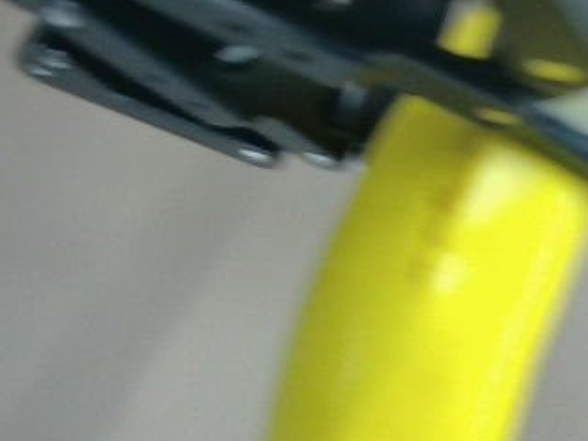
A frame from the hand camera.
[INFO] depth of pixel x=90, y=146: 44 centimeters.
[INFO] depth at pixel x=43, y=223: 45 centimeters.
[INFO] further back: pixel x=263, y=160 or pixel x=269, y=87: Pixel x=263, y=160.
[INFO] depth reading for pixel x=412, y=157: 15 centimeters.
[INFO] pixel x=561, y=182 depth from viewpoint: 14 centimeters.
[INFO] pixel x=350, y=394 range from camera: 15 centimeters.
